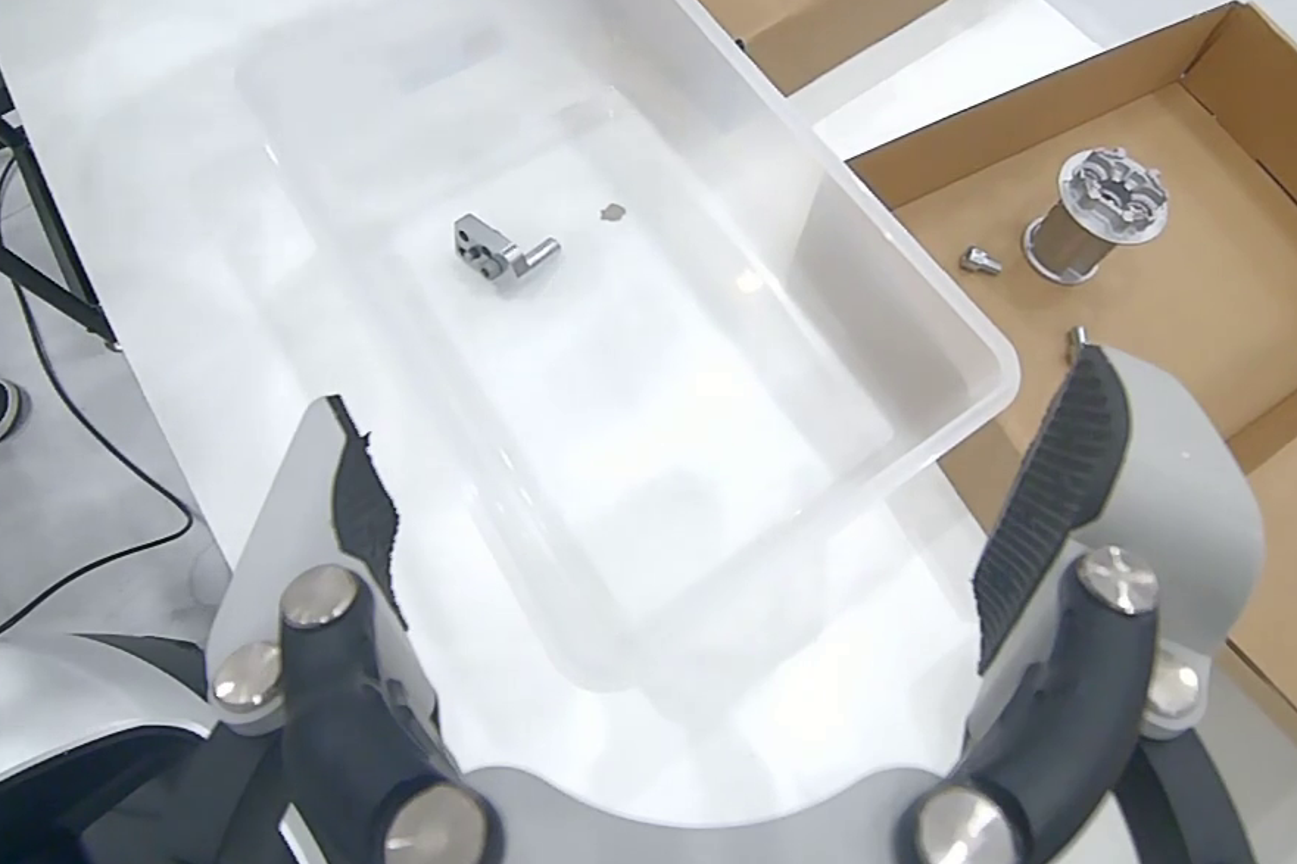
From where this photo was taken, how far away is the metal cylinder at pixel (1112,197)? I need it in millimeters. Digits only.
349
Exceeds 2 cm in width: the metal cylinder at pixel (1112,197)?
yes
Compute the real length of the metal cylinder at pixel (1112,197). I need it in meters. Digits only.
0.077
